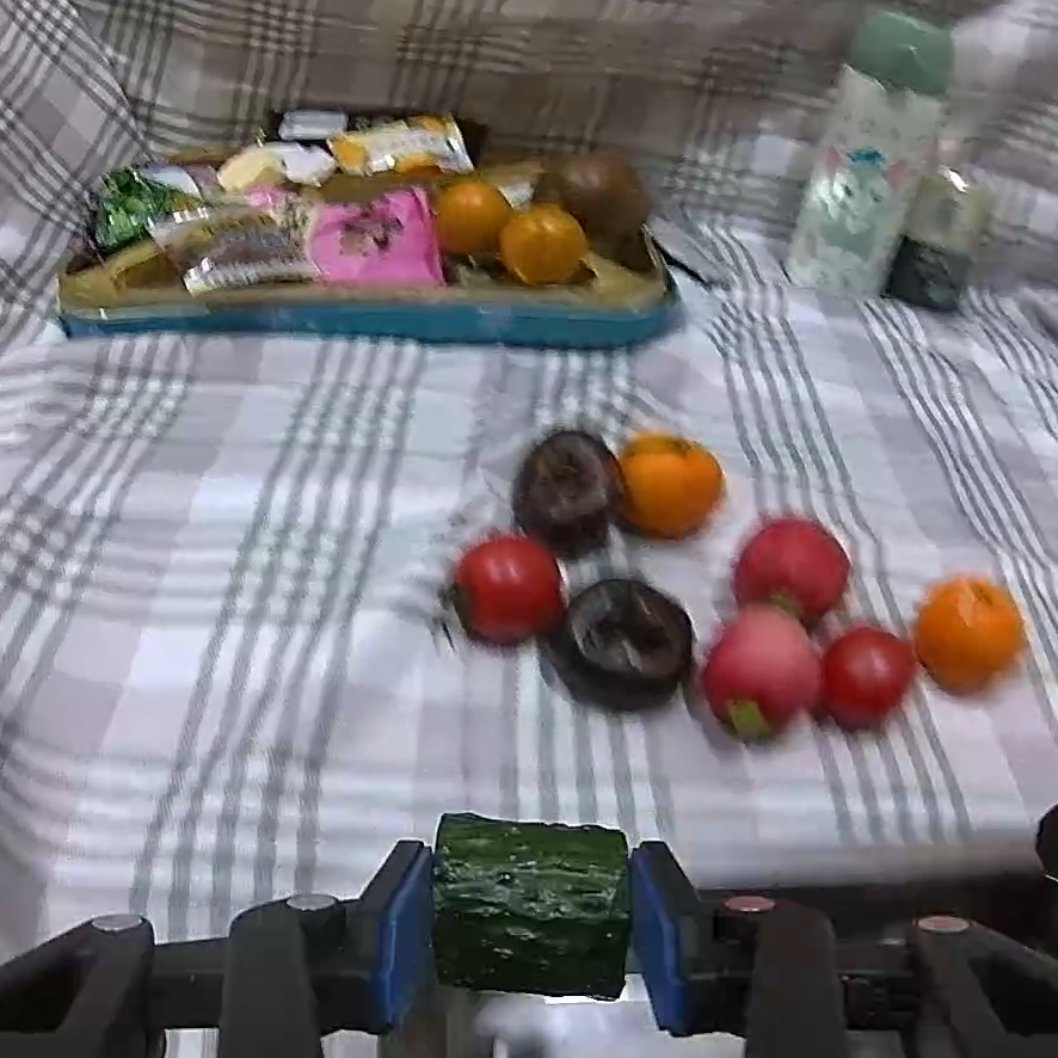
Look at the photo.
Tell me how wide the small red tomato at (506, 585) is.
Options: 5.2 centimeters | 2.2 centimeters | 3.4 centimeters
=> 3.4 centimeters
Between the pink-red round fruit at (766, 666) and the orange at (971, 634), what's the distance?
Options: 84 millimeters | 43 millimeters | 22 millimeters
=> 84 millimeters
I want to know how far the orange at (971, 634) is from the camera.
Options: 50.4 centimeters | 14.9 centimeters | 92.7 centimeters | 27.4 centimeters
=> 27.4 centimeters
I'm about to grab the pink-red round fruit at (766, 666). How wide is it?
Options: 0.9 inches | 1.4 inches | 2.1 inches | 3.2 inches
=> 1.4 inches
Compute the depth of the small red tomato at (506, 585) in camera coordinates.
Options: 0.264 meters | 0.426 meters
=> 0.264 meters
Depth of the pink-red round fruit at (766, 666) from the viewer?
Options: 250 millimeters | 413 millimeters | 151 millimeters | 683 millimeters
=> 250 millimeters
